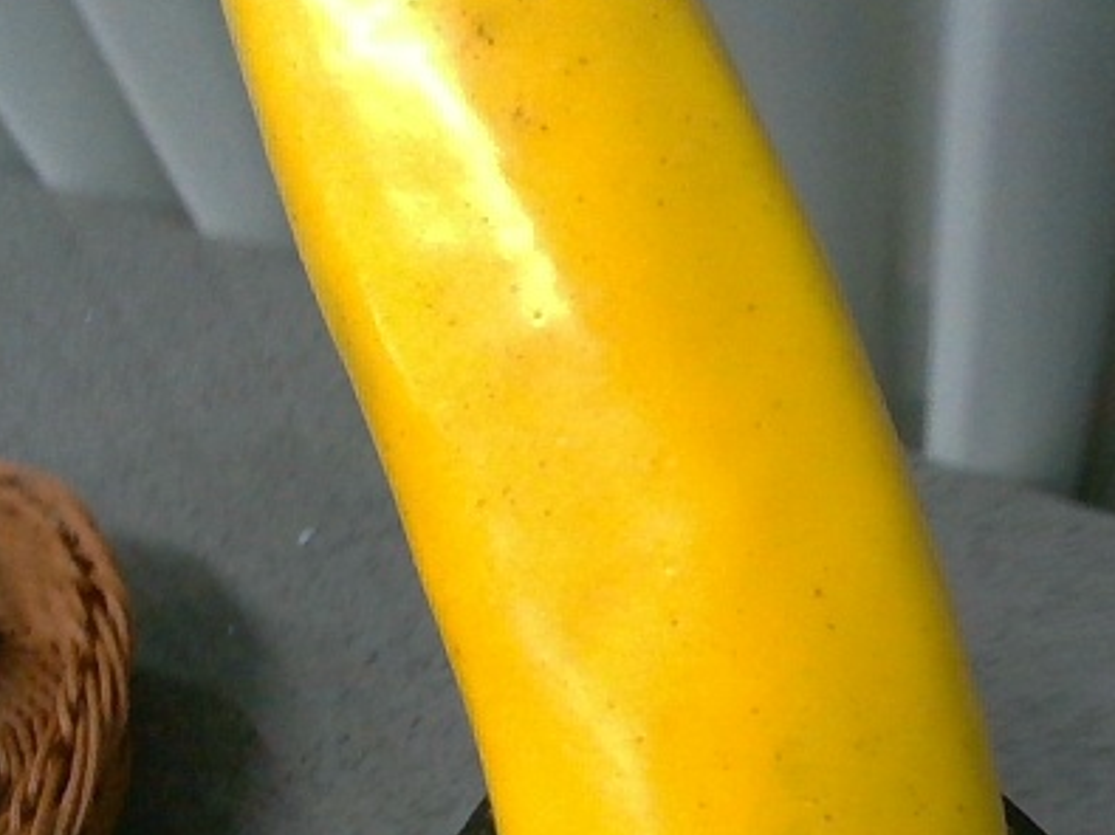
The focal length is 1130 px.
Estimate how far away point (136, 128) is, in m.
0.56
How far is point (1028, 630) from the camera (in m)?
0.31
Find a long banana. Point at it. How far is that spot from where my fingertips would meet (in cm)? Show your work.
Where the fingertips would meet: at (691, 810), depth ≈ 10.0 cm
Long banana: at (597, 339), depth ≈ 7.3 cm
Forward = object depth − fingertip depth = 7.3 − 10.0 = -2.7 cm
Right of the fingertips ≈ -0.8 cm
Down from the fingertips ≈ -3.7 cm
Total distance = √(forward² + right² + down²) = √((-2.7)² + (-0.8)² + (-3.7)²) = 4.6 cm
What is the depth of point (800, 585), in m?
0.07
